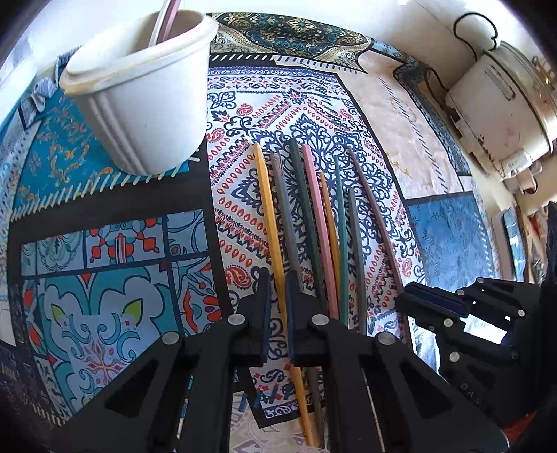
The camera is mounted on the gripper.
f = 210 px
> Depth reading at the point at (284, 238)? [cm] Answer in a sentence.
The depth is 14.3 cm.
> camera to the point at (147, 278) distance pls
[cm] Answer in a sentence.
I'd estimate 11.2 cm.
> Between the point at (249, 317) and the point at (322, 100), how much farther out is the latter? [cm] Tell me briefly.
Something like 12.0 cm.
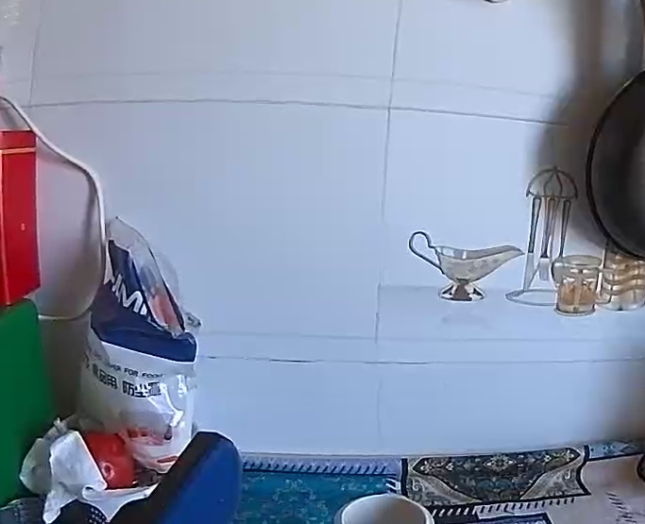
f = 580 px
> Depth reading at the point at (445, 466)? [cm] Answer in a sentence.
The depth is 68.7 cm.
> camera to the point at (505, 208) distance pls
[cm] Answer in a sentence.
I'd estimate 64.6 cm.
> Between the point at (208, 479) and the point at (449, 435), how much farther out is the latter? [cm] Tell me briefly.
Something like 59.9 cm.
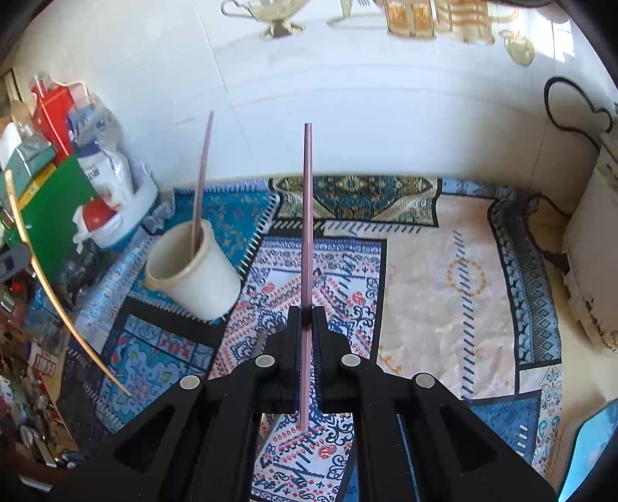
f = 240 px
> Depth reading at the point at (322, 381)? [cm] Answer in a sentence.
The depth is 7.2 cm.
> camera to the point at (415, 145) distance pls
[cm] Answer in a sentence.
I'd estimate 26.2 cm.
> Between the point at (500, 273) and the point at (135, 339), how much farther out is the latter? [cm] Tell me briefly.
Something like 5.5 cm.
